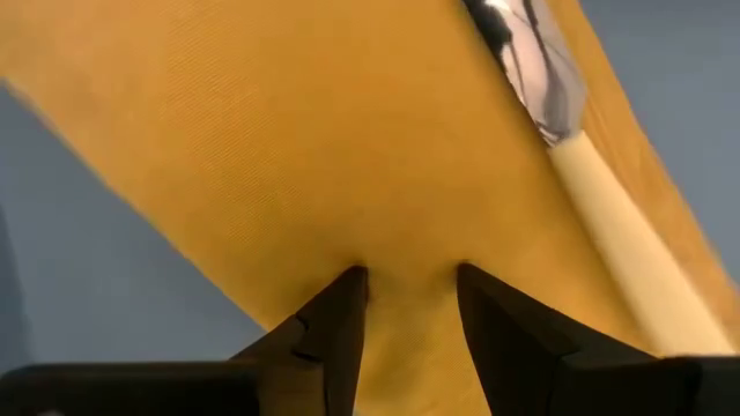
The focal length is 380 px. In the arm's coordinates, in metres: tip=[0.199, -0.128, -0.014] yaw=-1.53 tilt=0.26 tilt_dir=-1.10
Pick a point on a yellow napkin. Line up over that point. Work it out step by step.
Yellow napkin: at (412, 260)
Where the gripper would land: (407, 277)
Gap right in the image ≈ 0.000 m
Gap up in the image ≈ 0.007 m
Image right, in the arm's axes = (cos(yaw), sin(yaw)) = (cos(-1.53), sin(-1.53)) = (0.041, -0.999)
Image up, in the arm's axes = (-sin(yaw), cos(yaw)) = (0.999, 0.041)
Move = gap right · image right + gap up · image up = 0.000 · (0.041, -0.999) + 0.007 · (0.999, 0.041) = (0.007, 0.000) m
Target = tip + move = (0.199, -0.128) + (0.007, 0.000) = (0.206, -0.128) m
Distance to move = √(0.007² + 0.000²) = 0.007 m
Lined up before the move (within 0.02 m)? 0.007 < 0.02, so yes
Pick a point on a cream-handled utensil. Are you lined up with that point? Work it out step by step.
Cream-handled utensil: at (601, 198)
Where the gripper would land: (407, 277)
Gap right in the image ≈ 0.050 m
Gap up in the image ≈ 0.024 m
Image right, in the arm's axes = (cos(yaw), sin(yaw)) = (cos(-1.53), sin(-1.53)) = (0.041, -0.999)
Image up, in the arm's axes = (-sin(yaw), cos(yaw)) = (0.999, 0.041)
Move = gap right · image right + gap up · image up = 0.050 · (0.041, -0.999) + 0.024 · (0.999, 0.041) = (0.026, -0.049) m
Target = tip + move = (0.199, -0.128) + (0.026, -0.049) = (0.225, -0.177) m
Distance to move = √(0.026² + (-0.049)²) = 0.055 m
Lined up (within 0.02 m)? 0.055 ≥ 0.02, so no
